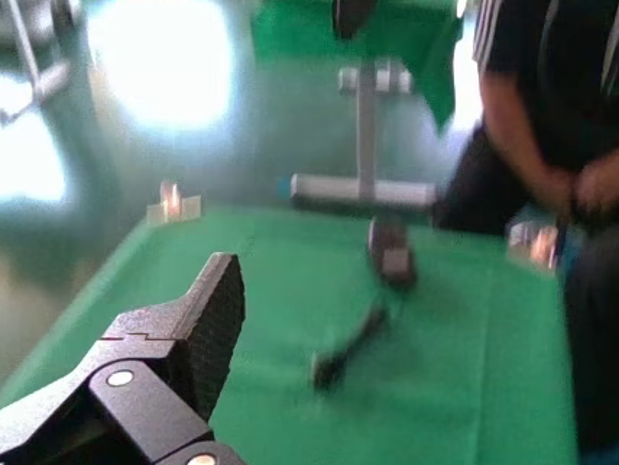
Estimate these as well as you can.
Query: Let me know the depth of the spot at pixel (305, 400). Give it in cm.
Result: ~64.3 centimeters
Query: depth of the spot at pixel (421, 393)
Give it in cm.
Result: ~63.7 centimeters
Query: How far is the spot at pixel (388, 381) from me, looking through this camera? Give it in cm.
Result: ~65.2 centimeters
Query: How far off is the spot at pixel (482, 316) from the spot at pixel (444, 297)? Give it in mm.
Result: ~51 millimeters
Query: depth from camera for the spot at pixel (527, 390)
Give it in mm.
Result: ~630 millimeters
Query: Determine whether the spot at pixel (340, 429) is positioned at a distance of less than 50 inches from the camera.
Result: yes
